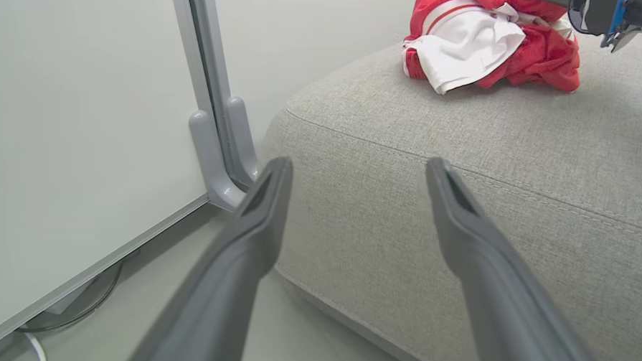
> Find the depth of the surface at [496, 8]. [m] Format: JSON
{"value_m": 0.304}
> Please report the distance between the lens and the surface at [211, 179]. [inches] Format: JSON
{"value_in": 27.6}
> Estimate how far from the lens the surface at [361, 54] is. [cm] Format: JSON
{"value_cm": 96.1}
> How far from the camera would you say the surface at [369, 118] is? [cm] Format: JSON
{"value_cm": 33.6}
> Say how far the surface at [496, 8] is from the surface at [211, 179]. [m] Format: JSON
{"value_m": 0.568}
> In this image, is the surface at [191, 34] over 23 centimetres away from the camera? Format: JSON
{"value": true}
